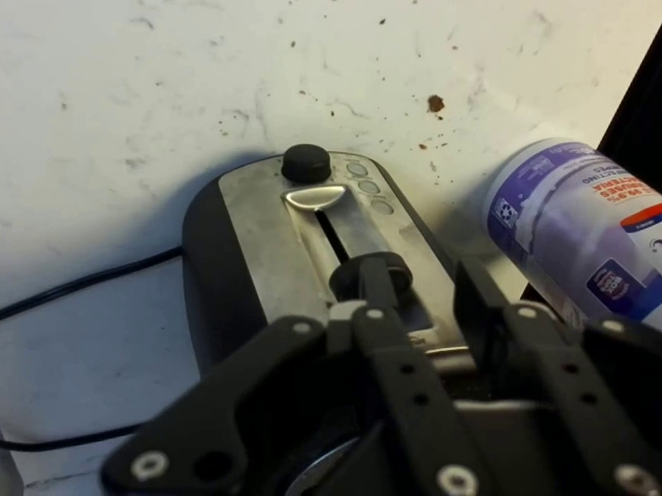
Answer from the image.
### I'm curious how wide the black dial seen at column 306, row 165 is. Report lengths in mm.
28 mm

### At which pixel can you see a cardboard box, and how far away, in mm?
can't see any cardboard box

